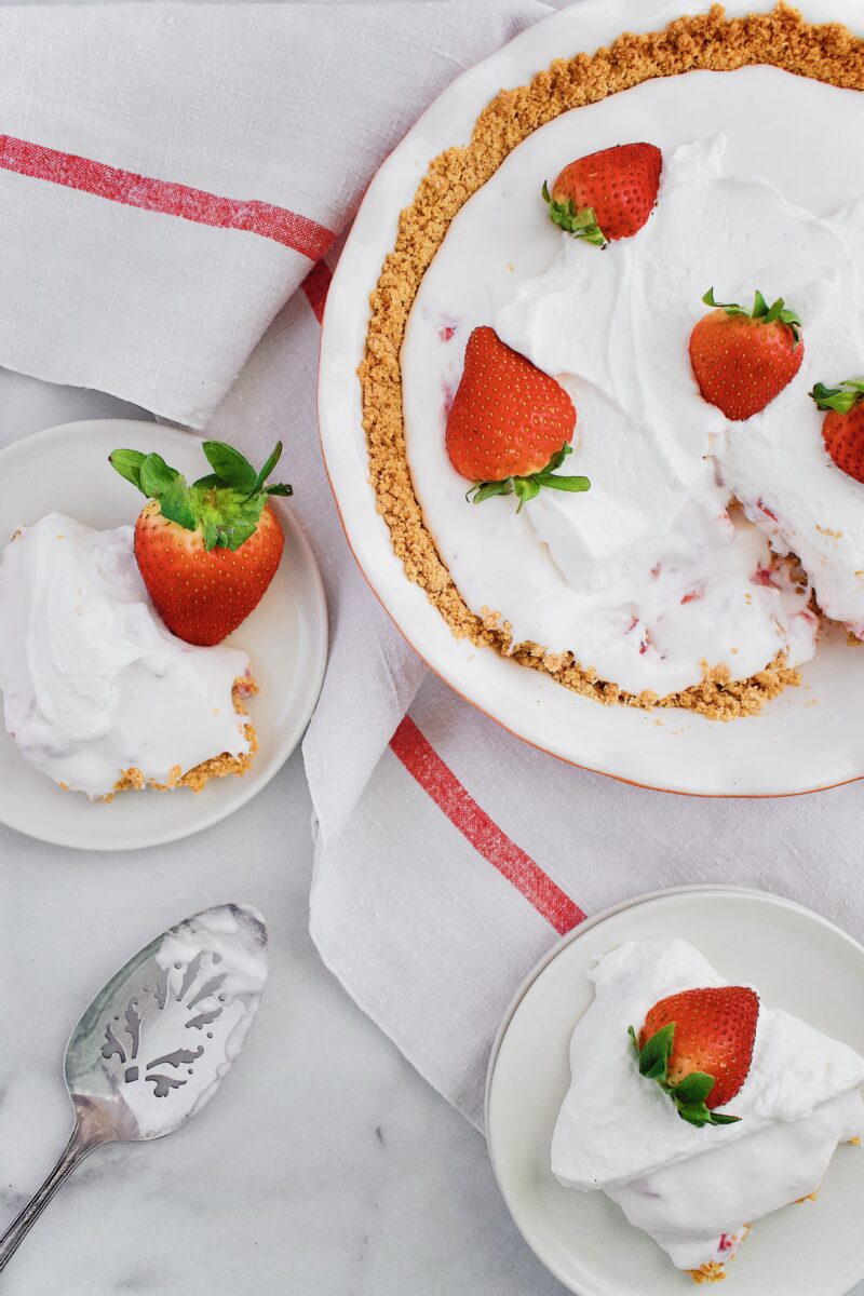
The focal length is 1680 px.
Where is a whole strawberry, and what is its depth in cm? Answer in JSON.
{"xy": [206, 539], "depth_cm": 52.6}
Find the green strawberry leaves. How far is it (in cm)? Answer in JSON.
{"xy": [208, 494], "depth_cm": 53.4}
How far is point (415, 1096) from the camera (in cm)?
58.3
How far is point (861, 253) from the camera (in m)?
0.499
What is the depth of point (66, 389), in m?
0.580
